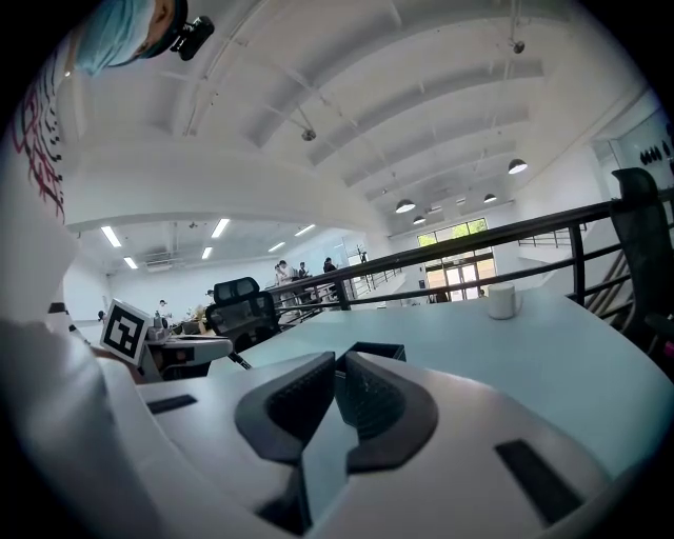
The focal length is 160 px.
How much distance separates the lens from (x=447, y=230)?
6.026 meters

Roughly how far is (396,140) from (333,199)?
2.390m

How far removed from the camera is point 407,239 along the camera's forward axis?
6.805 meters

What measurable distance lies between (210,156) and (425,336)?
141.24 inches

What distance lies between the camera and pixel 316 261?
21.103 feet

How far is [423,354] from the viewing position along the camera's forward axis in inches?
14.08

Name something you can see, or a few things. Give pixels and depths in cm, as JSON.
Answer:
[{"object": "holder", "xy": [374, 348], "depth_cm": 24.7}]

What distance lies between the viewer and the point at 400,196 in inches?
232.65

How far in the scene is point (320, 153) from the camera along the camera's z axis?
3.347 m

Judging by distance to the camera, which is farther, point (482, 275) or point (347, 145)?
point (482, 275)

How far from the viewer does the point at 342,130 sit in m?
2.786

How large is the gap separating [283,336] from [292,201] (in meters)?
3.215

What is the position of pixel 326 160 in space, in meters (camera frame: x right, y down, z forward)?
(-0.322, -2.943, 3.692)

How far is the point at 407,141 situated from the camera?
3373mm

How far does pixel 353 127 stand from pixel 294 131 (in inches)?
50.01

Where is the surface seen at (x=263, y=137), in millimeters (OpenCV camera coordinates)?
(-1379, -2470, 2242)

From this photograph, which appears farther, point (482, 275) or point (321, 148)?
point (482, 275)

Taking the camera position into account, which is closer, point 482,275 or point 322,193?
point 322,193
